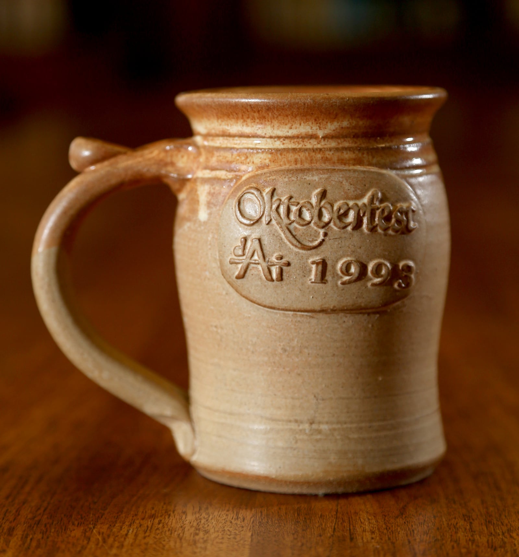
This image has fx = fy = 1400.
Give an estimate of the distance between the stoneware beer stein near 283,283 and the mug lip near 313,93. Around 66 millimeters.
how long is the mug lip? Around 93 millimeters.
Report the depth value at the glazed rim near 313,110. Around 480 millimeters.
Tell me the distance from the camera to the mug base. Around 499 millimeters.
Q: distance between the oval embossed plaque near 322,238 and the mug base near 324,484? Around 89 millimeters.
